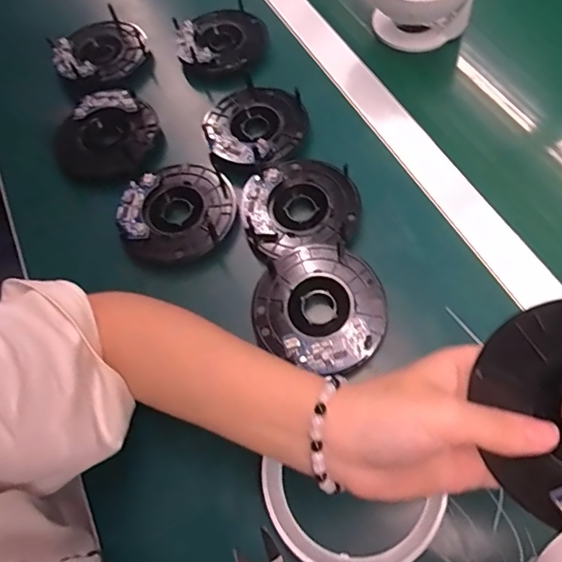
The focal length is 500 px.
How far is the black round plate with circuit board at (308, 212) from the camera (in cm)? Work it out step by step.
Edge pixels: (239, 212), (362, 212)
Physical size: about 10.6 cm
Size in the image = 362 - 239 = 123 px
Distance = focal length * physical size / size in the image = 500 * 10.6 / 123 = 43.1 cm
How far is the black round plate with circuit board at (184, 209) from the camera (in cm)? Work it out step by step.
Edge pixels: (115, 215), (237, 215)
Physical size: about 10.6 cm
Size in the image = 237 - 115 = 122 px
Distance = focal length * physical size / size in the image = 500 * 10.6 / 122 = 43.4 cm
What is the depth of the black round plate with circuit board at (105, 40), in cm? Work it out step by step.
Edge pixels: (58, 75), (140, 28)
Physical size: about 10.4 cm
Size in the image = sqrt((140 - 58)^2 + (75 - 28)^2) = 95 px
Distance = focal length * physical size / size in the image = 500 * 10.4 / 95 = 54.7 cm
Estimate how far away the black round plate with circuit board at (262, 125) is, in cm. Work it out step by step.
Edge pixels: (202, 125), (309, 125)
Physical size: about 10.4 cm
Size in the image = 309 - 202 = 107 px
Distance = focal length * physical size / size in the image = 500 * 10.4 / 107 = 48.6 cm
